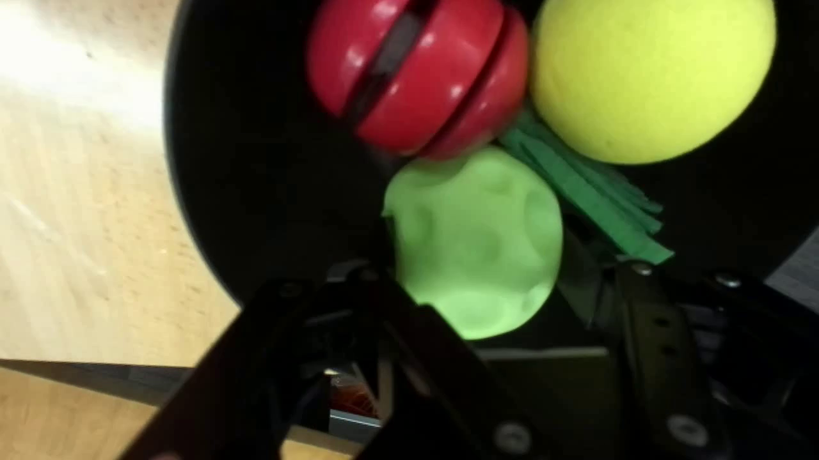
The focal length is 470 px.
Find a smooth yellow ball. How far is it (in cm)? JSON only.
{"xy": [621, 40], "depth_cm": 11.0}
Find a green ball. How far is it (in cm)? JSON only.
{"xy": [470, 205], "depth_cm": 14.0}
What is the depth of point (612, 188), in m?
0.15
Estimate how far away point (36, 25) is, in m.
0.15
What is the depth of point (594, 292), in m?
0.13
